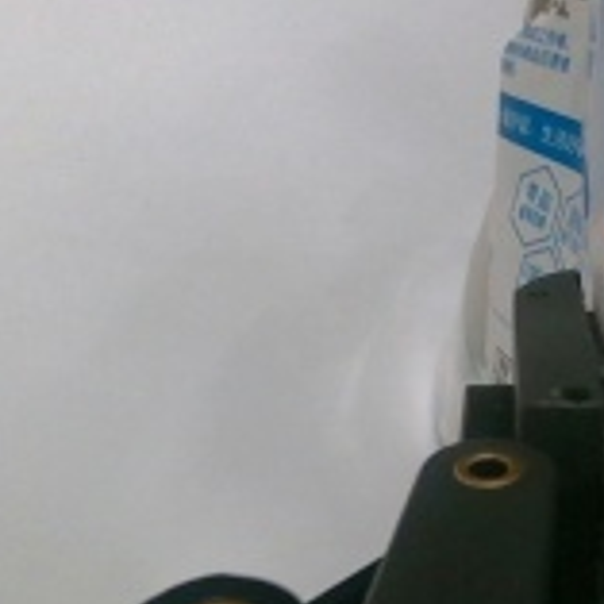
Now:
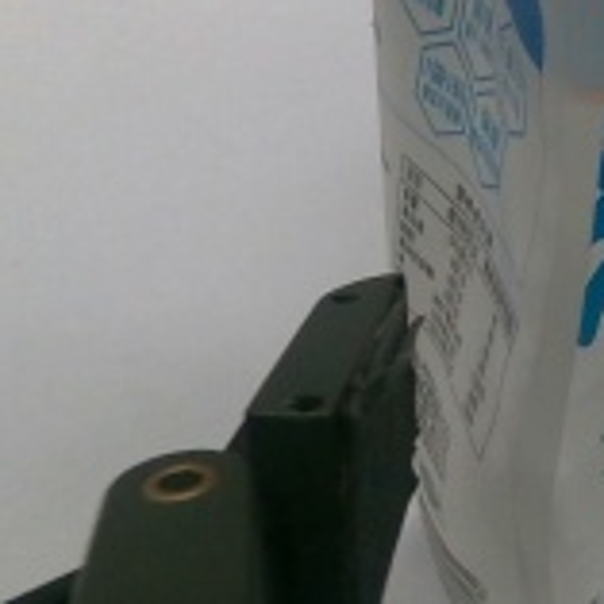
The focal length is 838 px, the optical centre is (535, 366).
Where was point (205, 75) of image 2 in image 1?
out of view
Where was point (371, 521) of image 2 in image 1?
on the gripper
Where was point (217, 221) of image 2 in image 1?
out of view
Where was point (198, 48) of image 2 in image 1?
out of view
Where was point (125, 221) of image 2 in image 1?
out of view
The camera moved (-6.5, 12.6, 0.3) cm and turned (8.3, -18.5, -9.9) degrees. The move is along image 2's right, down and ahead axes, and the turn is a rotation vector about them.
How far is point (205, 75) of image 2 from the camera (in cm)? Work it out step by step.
Same point in image 1: out of view, so can't triangulate
Depth by eye: about 31.4 cm
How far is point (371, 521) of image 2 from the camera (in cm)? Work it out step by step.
Same point in image 1: it moves with the camera, so can't triangulate
Depth by eye: about 8.6 cm
